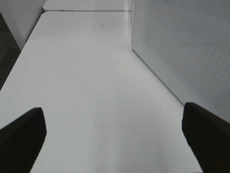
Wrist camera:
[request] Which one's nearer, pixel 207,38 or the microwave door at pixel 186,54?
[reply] pixel 207,38
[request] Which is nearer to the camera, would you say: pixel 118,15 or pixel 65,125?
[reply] pixel 65,125
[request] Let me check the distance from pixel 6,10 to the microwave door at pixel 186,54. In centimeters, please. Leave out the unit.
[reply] 47.9
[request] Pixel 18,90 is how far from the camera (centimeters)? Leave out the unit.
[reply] 45.1
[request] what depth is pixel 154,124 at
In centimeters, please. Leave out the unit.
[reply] 38.6
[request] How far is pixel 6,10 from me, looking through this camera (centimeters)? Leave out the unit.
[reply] 49.0
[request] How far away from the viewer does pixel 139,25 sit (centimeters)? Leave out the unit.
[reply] 45.8
